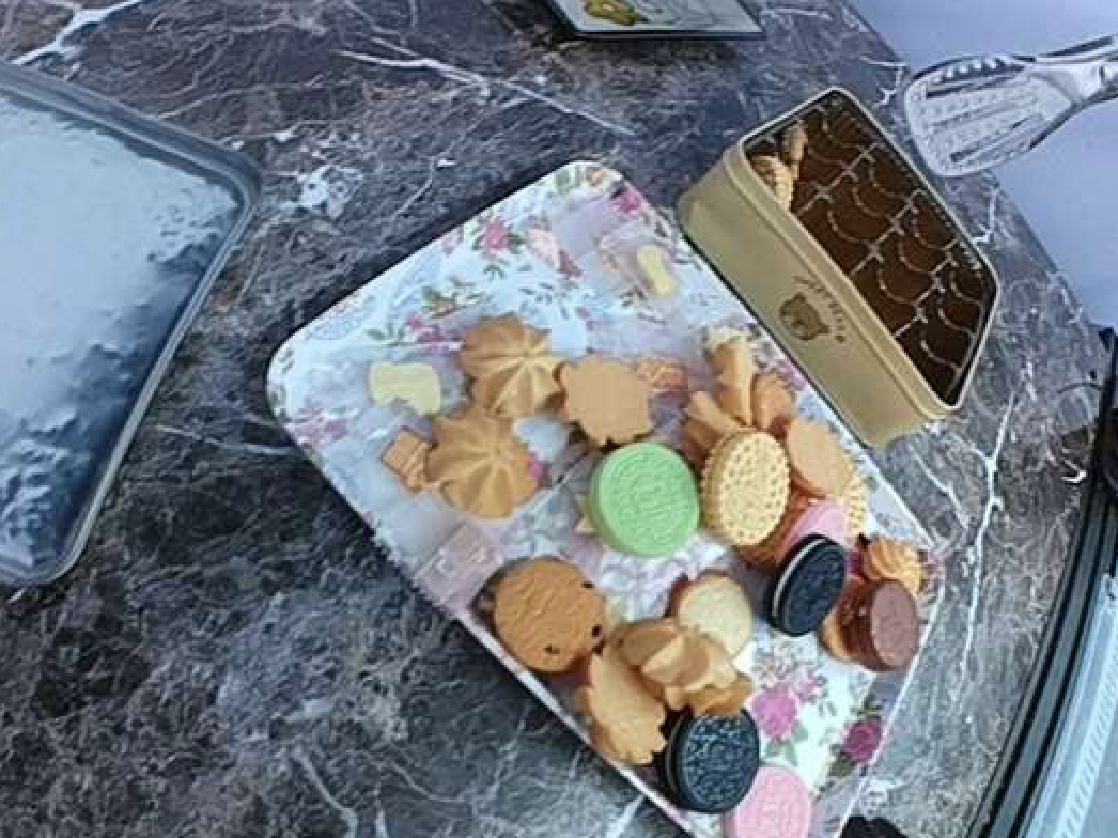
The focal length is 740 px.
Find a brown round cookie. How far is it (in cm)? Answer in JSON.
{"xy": [548, 606], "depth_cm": 25.3}
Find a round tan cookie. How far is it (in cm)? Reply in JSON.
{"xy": [747, 464], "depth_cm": 28.4}
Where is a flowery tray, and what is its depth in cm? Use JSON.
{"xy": [544, 257], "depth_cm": 31.5}
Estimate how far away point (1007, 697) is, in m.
0.39
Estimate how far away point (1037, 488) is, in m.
0.49
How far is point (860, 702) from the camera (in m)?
0.33
